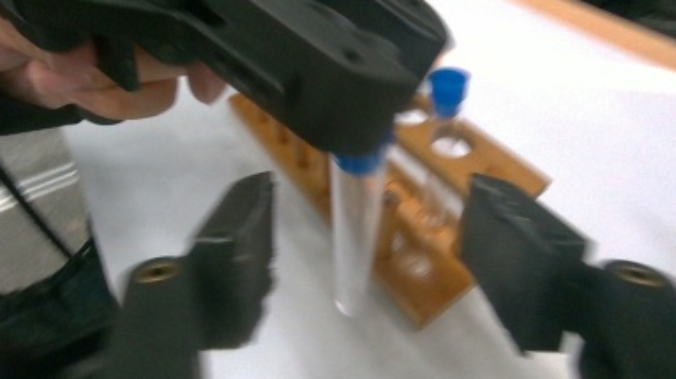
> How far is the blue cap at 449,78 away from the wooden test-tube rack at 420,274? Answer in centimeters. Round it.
~11 centimeters
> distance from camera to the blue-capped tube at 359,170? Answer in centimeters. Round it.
~9 centimeters
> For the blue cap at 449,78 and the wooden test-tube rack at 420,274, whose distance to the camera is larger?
the wooden test-tube rack
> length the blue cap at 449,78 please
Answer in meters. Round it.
~0.02 meters
